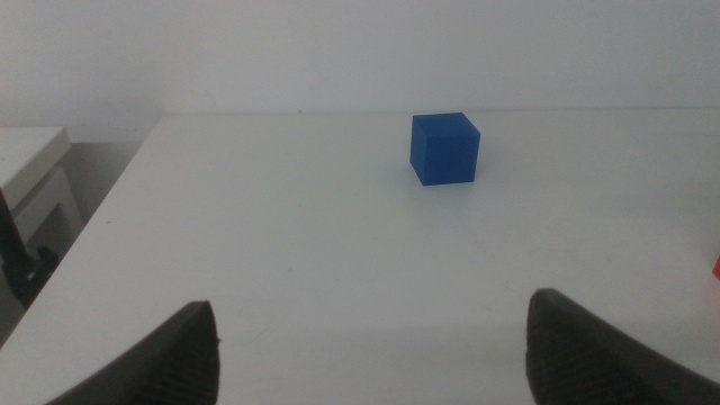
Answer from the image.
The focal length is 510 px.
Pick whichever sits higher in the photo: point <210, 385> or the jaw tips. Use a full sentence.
In the photo, the jaw tips appear higher than point <210, 385>.
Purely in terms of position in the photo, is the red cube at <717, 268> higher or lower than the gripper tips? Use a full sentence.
The red cube at <717, 268> is higher in the photo.
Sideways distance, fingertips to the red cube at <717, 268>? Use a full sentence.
Laterally, the red cube at <717, 268> lies away from the gripper tips by 0.256 metres right.
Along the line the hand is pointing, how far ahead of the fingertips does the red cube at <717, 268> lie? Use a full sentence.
In the gripper's forward direction, the gap from the tips to the red cube at <717, 268> measures 0.229 metres.
